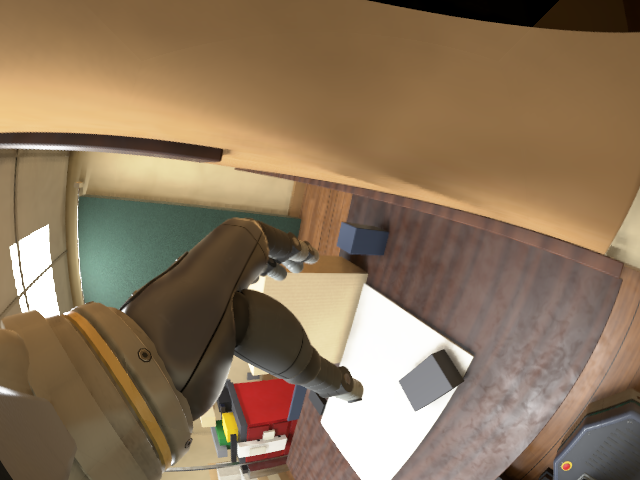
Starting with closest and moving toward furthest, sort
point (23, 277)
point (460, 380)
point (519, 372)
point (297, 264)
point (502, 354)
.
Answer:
point (297, 264) → point (519, 372) → point (502, 354) → point (460, 380) → point (23, 277)

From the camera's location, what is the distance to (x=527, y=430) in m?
0.300

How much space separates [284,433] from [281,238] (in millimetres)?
2533

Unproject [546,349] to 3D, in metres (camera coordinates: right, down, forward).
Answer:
(0.402, 0.194, 0.319)

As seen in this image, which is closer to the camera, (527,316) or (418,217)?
(527,316)

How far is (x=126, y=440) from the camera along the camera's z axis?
3.5 cm

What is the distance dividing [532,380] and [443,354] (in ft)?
0.682

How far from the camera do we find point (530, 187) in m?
0.052

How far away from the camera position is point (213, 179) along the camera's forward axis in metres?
2.630

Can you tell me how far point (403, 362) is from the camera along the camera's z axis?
60.7cm

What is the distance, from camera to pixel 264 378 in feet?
11.882

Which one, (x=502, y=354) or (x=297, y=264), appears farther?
(x=502, y=354)

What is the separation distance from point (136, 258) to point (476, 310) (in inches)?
113.03

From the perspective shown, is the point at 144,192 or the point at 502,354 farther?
the point at 144,192

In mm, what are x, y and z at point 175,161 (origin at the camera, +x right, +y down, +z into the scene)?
(-1500, -815, 2383)

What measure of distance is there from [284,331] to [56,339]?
0.080 metres

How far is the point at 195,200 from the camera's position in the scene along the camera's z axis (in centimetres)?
260.0

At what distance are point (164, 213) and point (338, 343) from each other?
2288 mm

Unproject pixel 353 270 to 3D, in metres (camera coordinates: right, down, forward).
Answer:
(0.100, 0.091, 0.780)

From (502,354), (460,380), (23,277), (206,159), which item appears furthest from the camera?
(23,277)

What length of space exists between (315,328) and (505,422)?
56.6cm

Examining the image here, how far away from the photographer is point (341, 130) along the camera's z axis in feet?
0.184

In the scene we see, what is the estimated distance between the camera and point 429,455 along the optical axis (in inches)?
18.81
